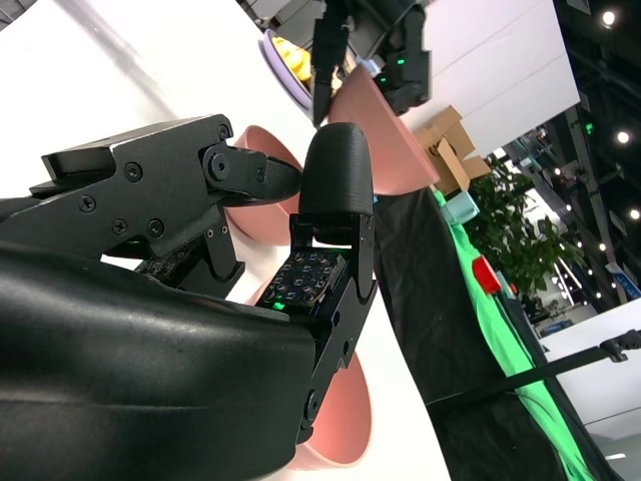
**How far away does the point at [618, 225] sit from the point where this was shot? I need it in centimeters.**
450cm from the camera.

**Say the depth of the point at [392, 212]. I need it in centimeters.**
Estimated at 117cm.

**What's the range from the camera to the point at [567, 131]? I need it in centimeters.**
It's roughly 435cm from the lens.

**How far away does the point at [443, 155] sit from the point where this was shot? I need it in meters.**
Roughly 2.07m.

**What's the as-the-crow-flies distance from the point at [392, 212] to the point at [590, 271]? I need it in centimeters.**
About 461cm.

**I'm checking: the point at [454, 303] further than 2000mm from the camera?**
No

